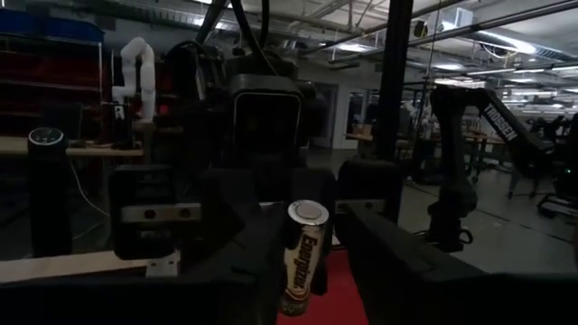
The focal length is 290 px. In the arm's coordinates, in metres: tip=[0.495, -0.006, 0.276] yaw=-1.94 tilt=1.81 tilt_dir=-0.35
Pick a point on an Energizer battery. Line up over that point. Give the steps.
Energizer battery: pixel (300, 257)
Going straight down, the gripper lands at: (314, 276)
Gap right in the picture: about -0.006 m
Gap up in the picture: about -0.011 m, ignoring height (the point only appears above the landing spot because of the viewpoint)
Picture right, in the arm's axes = (cos(yaw), sin(yaw)) = (cos(-1.94), sin(-1.94)) = (-0.361, -0.933)
Picture up, in the arm's axes = (-sin(yaw), cos(yaw)) = (0.933, -0.361)
Move = gap right * picture right + gap up * picture up = -0.006 * (-0.361, -0.933) + (-0.011) * (0.933, -0.361) = (-0.008, 0.010) m
New position = tip + move = (0.495, -0.006) + (-0.008, 0.010) = (0.487, 0.004) m
Distance to move = sqrt((-0.008)^2 + 0.010^2) = 0.013 m
Already lined up (within 0.02 m)? 0.013 < 0.02, so yes
